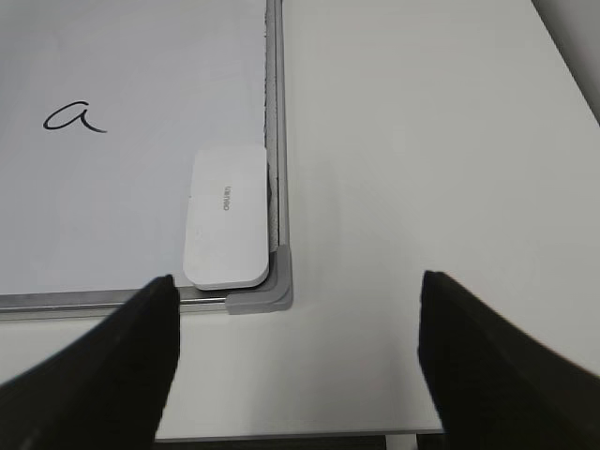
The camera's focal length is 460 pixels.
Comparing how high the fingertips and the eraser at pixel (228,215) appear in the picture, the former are lower.
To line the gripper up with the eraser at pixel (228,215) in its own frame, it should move 1.9 inches left and 3.0 inches down.
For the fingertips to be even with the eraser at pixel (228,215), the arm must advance 8.7 inches.
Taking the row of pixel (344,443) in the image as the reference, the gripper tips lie above it.
